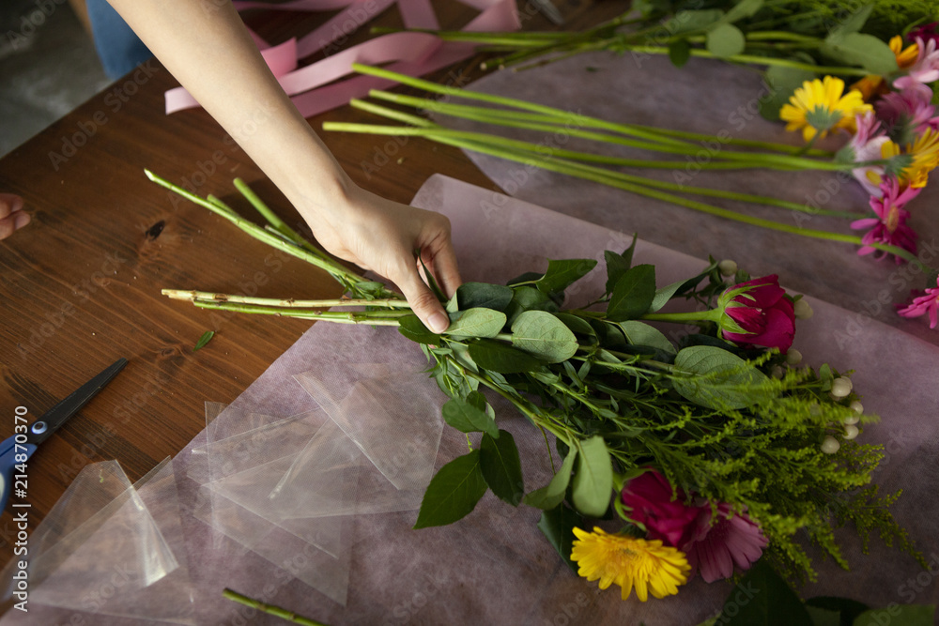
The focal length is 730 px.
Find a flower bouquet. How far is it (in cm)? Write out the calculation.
Location: (632, 415)
Edge pixels: (147, 173), (914, 550)
Apparent size = sqrt((914 - 147)**2 + (550 - 173)**2) = 855 px
Real size ~ 52.4 cm
Depth = focal length * real size / apparent size = 730 * 52.4 / 855 = 44.7 cm
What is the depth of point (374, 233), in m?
0.518
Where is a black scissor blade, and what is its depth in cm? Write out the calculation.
Location: (77, 400)
Edge pixels: (33, 439), (126, 358)
Apparent size = sqrt((126 - 33)**2 + (439 - 358)**2) = 123 px
Real size ~ 8.5 cm
Depth = focal length * real size / apparent size = 730 * 8.5 / 123 = 50.4 cm
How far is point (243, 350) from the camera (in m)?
0.545
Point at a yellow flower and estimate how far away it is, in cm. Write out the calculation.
Location: (629, 563)
Edge pixels: (573, 549), (687, 578)
Apparent size = sqrt((687 - 573)**2 + (578 - 549)**2) = 118 px
Real size ~ 6.8 cm
Depth = focal length * real size / apparent size = 730 * 6.8 / 118 = 42.1 cm
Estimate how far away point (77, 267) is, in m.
0.573
